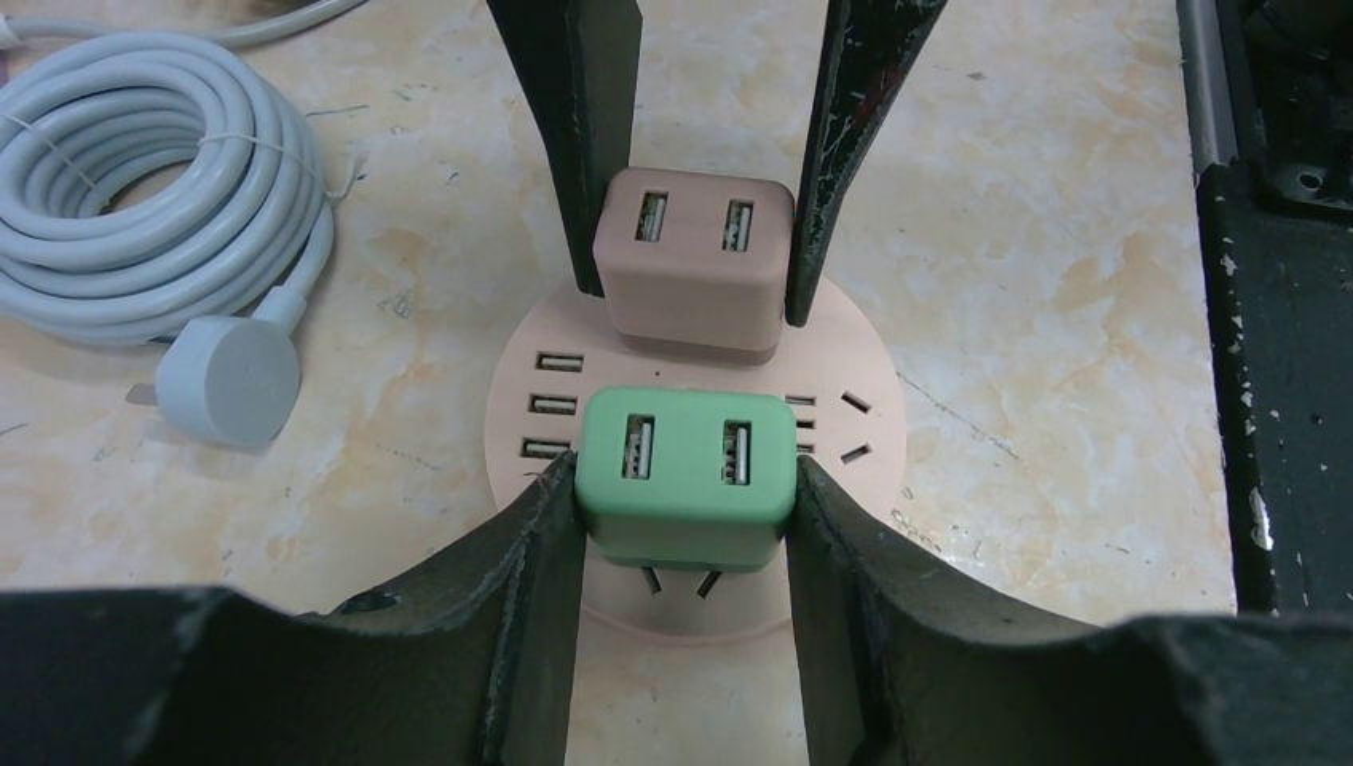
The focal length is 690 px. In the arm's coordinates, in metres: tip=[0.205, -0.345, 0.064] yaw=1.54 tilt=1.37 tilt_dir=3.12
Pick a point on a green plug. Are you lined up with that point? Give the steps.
Green plug: pixel (683, 485)
Going straight down, the gripper lands at: (687, 472)
Offset right in the picture ≈ 0.000 m
Offset up in the picture ≈ -0.012 m
Picture right, in the arm's axes = (cos(yaw), sin(yaw)) = (cos(1.54), sin(1.54)) = (0.031, 1.000)
Picture up, in the arm's axes = (-sin(yaw), cos(yaw)) = (-1.000, 0.031)
Move = offset right × picture right + offset up × picture up = 0.000 × (0.031, 1.000) + (-0.012) × (-1.000, 0.031) = (0.012, 0.000) m
Target = tip + move = (0.205, -0.345) + (0.012, 0.000) = (0.217, -0.345) m
Distance to move = √(0.012² + 0.000²) = 0.012 m
Lined up (within 0.02 m)? 0.012 < 0.02, so yes
